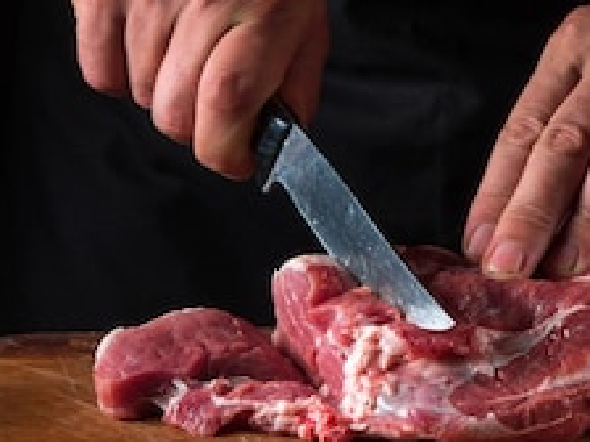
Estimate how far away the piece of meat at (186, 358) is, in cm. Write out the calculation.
Edge pixels: (98, 405), (292, 361)
Physical span ≈ 7.6 cm
Span in pixels = √((292 − 98)² + (405 − 361)²) = 199 px
Focal length ≈ 4110 px
Depth = focal length × physical span / span in pixels = 4110 × 7.6 / 199 = 157.0 cm
